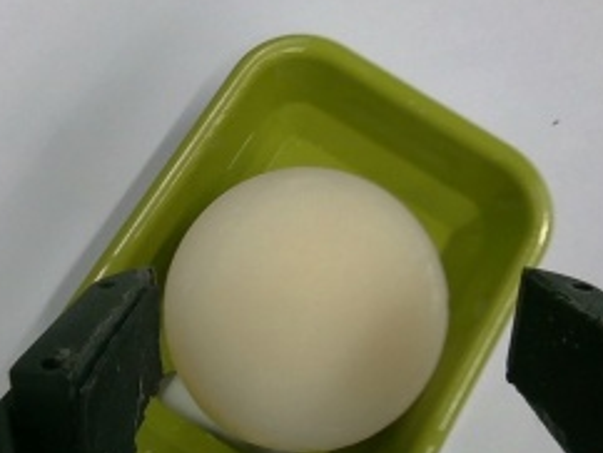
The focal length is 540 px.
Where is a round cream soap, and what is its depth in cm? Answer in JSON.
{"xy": [305, 287], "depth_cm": 11.9}
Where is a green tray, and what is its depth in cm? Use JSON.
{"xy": [310, 108], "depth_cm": 16.1}
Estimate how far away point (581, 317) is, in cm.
8.1
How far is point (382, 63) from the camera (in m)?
0.183
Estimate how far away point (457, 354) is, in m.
0.134
